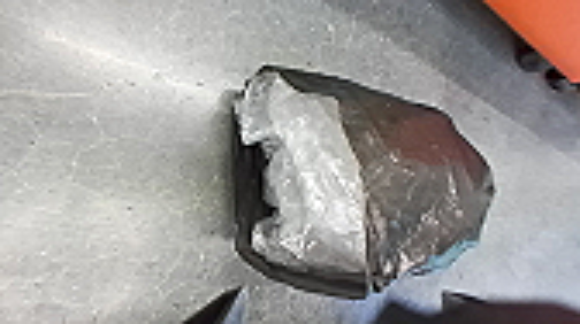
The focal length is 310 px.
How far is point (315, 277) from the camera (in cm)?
31.2
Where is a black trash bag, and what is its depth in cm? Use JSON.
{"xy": [364, 187], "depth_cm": 26.2}
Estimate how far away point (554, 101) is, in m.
1.026
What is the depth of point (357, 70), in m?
0.596
